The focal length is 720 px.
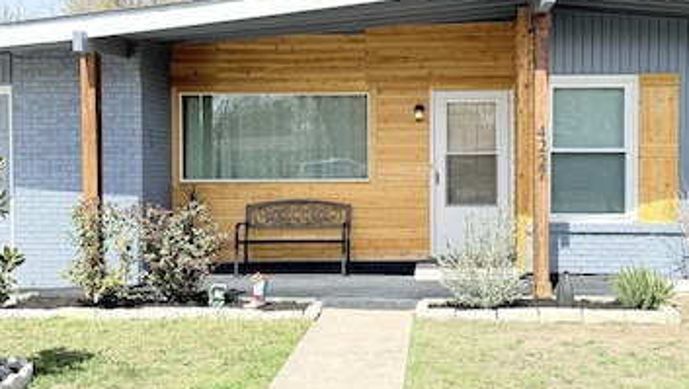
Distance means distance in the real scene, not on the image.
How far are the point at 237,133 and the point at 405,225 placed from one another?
7.45 ft

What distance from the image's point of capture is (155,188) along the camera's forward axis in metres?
8.05

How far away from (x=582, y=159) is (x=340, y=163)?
9.31 feet

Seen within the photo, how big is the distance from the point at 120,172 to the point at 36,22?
1601 mm

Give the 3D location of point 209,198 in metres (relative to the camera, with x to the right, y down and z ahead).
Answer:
(-1.56, 0.04, 8.75)

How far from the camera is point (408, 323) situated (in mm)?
5845

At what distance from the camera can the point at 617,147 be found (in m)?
7.27

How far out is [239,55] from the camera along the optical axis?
8.61 m

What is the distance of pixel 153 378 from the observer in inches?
184

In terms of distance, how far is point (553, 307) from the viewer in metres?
5.84

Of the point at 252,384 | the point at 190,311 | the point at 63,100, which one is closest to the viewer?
the point at 252,384

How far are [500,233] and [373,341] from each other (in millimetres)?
1545

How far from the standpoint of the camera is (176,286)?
21.6 feet

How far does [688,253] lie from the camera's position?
7042 millimetres

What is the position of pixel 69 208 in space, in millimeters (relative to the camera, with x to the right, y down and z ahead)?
(-2780, 130, 7757)

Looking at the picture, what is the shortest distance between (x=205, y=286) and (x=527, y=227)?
10.6 ft

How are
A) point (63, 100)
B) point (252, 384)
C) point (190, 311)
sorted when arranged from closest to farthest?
point (252, 384)
point (190, 311)
point (63, 100)

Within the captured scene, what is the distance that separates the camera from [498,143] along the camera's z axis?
8.32 metres

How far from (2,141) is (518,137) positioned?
538cm

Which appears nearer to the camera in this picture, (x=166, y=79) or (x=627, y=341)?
(x=627, y=341)

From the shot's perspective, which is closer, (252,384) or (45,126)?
(252,384)

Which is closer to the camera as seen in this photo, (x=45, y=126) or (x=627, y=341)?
(x=627, y=341)

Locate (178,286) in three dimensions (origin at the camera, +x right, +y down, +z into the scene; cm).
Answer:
(-144, 80, 659)
